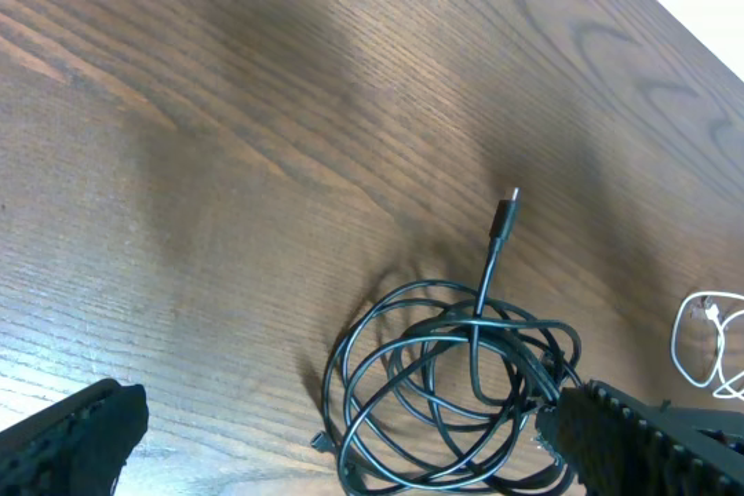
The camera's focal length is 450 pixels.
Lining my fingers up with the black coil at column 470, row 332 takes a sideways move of 0.068 m to the right.
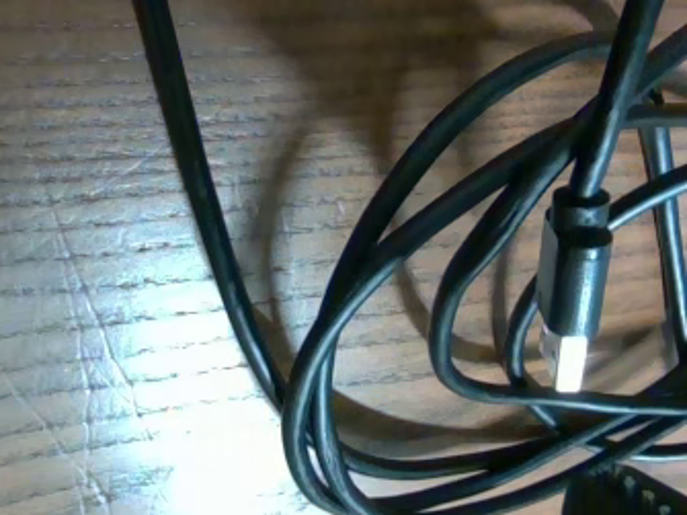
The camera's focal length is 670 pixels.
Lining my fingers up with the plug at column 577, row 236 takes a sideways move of 0.047 m to the right.
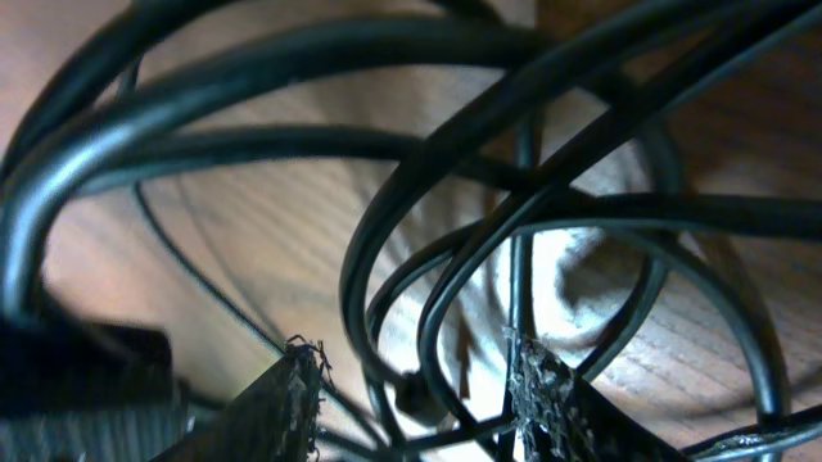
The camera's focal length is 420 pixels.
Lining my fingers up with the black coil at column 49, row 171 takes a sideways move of 0.041 m to the left.
